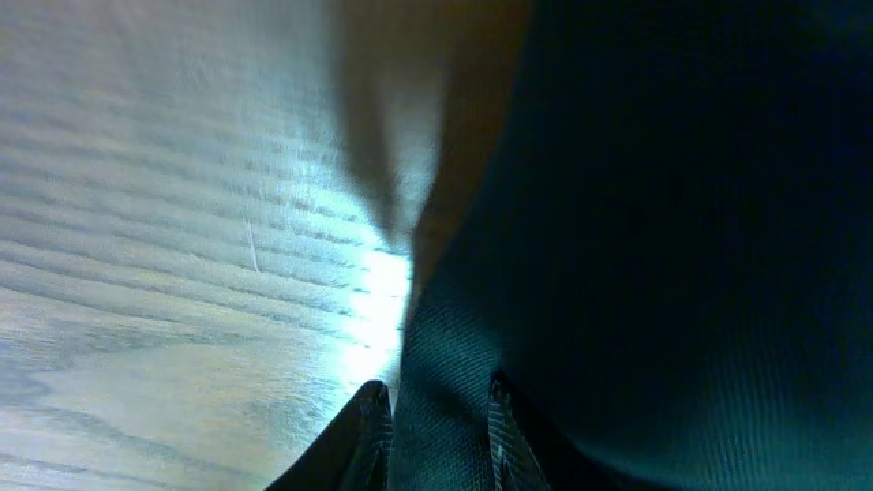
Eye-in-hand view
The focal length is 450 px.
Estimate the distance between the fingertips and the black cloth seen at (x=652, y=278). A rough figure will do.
6 cm in a straight line.

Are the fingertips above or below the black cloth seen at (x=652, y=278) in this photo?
In the photo, the fingertips are below the black cloth seen at (x=652, y=278).

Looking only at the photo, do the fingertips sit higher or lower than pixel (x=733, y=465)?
The fingertips are higher in the photo.

